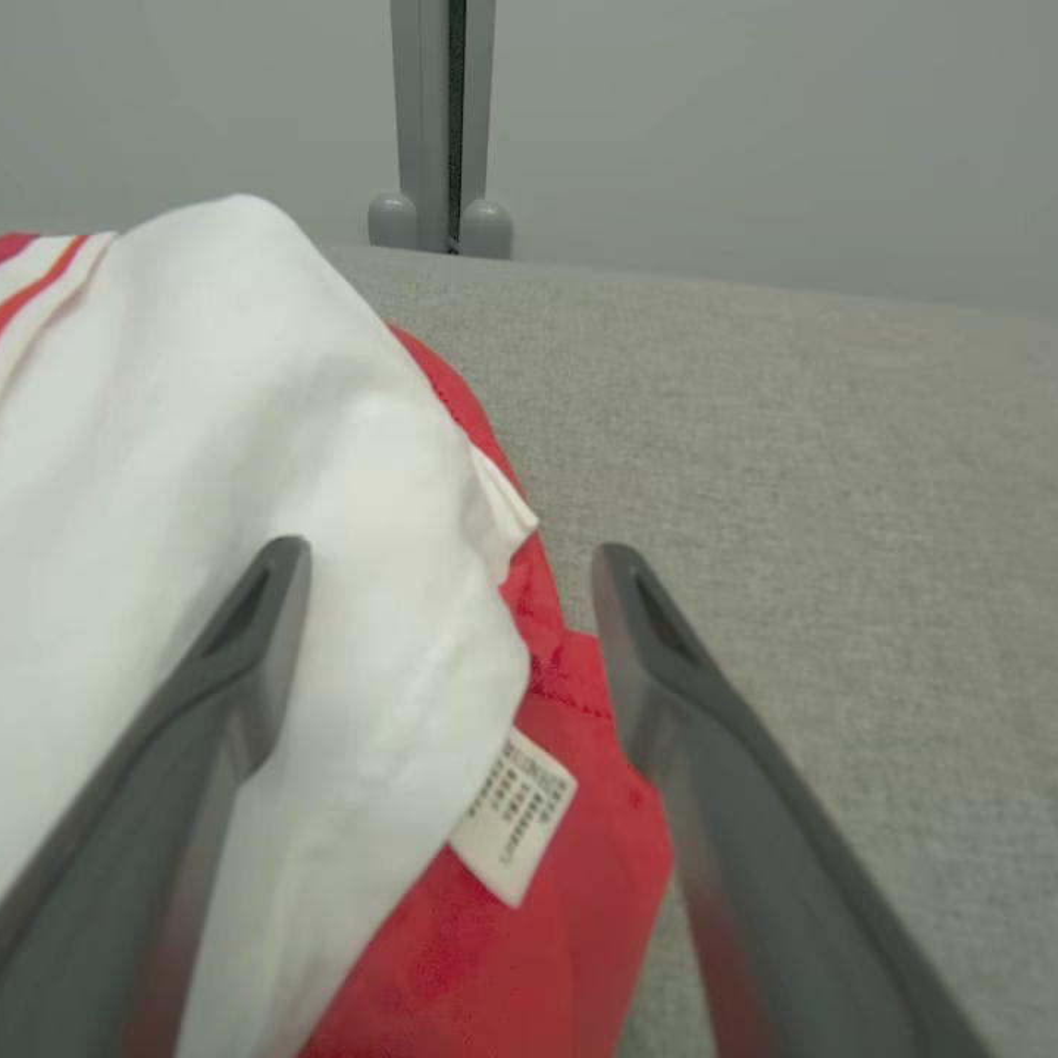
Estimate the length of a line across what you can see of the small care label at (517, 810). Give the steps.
Actual span ≈ 2.4 cm
Endpoints: (479, 880), (549, 754)
Apparent span = √((549 - 479)² + (880 - 754)²) = 144 px
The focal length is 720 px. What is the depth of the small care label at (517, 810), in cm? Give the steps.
Depth = focal length × actual span / apparent span = 720 × 2.4 / 144 = 12.0 cm
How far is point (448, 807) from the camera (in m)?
0.101
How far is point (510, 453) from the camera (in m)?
0.190
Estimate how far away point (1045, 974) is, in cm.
11.5
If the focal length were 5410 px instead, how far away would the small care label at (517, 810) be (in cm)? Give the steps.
Depth = focal length × actual span / apparent span = 5410 × 2.4 / 144 = 90.2 cm
